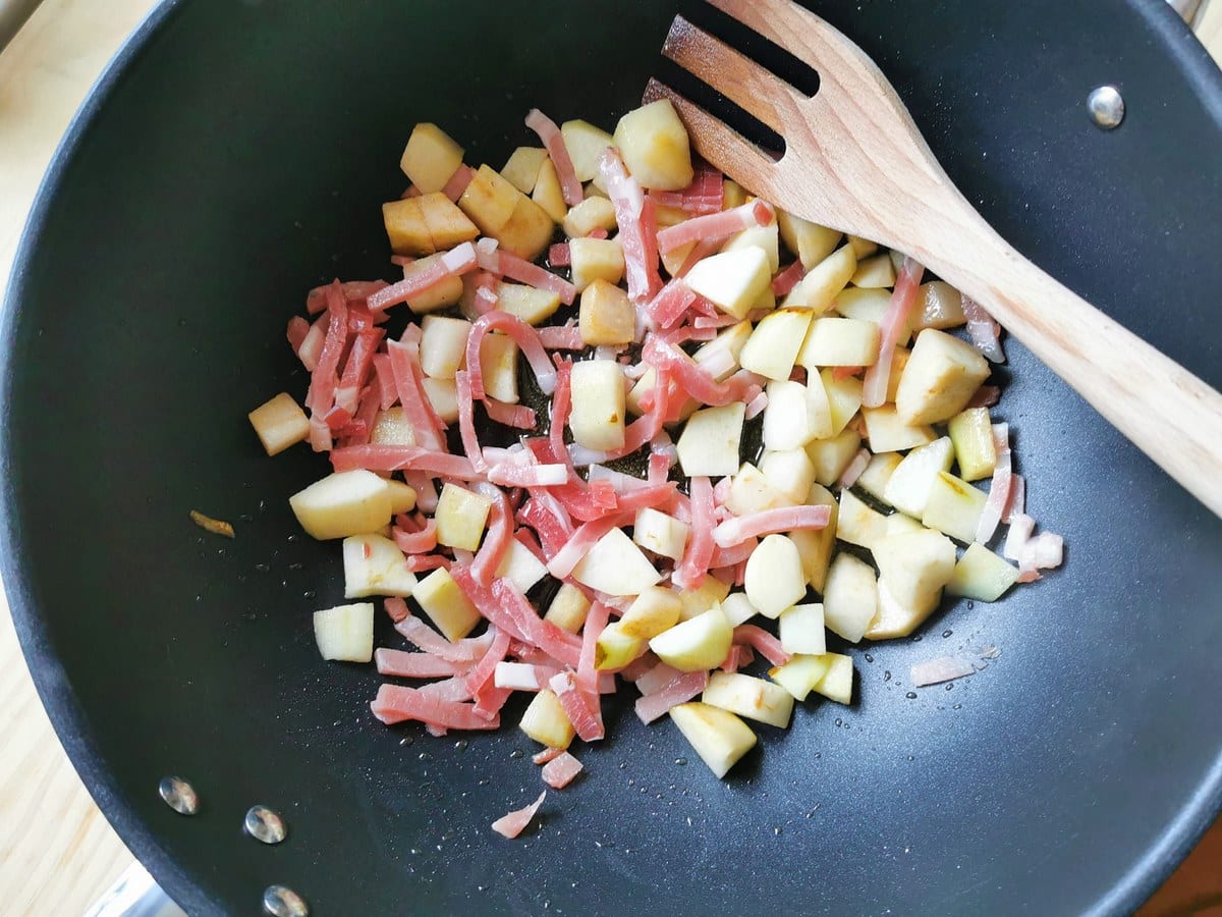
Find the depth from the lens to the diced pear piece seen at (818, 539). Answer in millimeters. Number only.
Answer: 327
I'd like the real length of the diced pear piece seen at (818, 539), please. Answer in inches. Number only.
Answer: 0.9
